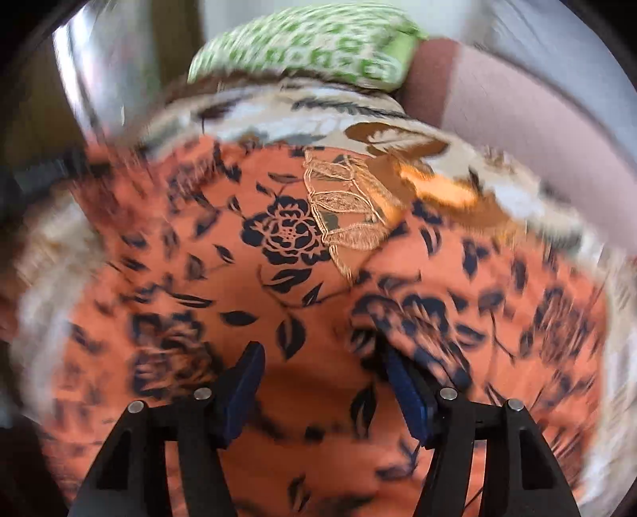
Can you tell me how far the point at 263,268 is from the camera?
0.172 m

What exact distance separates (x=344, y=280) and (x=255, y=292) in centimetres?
6.1

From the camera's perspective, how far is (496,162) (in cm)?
30.1

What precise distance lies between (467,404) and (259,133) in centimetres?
38.1

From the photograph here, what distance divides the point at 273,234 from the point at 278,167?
0.316 ft

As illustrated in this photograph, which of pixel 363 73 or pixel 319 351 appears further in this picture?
pixel 363 73

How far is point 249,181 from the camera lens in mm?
224

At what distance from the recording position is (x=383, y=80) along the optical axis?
1.027 feet

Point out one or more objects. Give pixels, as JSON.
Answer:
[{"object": "lace collar", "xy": [342, 207]}]

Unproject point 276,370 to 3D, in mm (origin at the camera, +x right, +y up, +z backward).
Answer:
(-26, -51, -129)

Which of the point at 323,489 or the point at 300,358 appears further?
the point at 300,358

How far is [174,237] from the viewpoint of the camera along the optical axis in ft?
0.584

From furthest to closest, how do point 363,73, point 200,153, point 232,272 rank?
point 363,73 > point 200,153 > point 232,272

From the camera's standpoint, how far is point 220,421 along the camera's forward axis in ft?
0.210

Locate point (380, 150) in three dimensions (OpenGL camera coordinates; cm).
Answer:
(7.4, 16.6, -27.8)

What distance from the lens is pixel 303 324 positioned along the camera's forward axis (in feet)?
0.483

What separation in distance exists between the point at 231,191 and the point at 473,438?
0.816ft

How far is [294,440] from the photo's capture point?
107 mm
